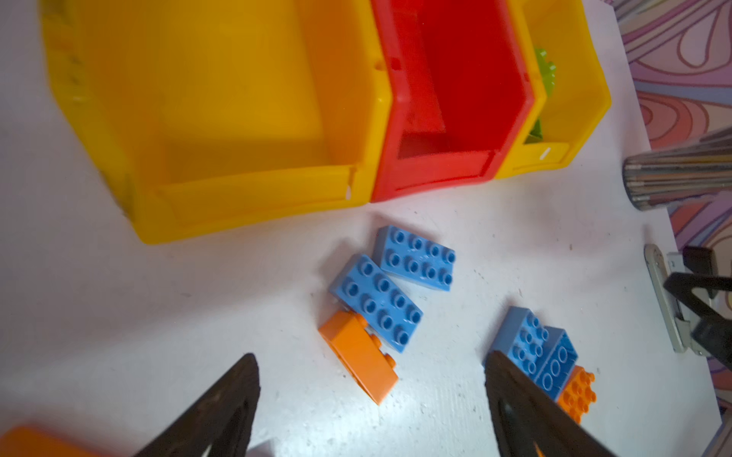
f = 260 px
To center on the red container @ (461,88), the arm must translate right.
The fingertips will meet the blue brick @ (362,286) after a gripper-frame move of 0.3 centimetres left, 2.4 centimetres down and 7.2 centimetres forward.
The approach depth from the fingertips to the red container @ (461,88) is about 18.9 centimetres.
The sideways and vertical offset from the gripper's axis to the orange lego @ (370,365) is 0.1 centimetres right and 5.2 centimetres down.
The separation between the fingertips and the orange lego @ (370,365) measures 6.5 centimetres.
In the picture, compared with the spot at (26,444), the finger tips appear higher.
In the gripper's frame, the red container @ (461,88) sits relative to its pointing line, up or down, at 8.6 centimetres up.
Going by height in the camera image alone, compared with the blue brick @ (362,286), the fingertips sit lower.
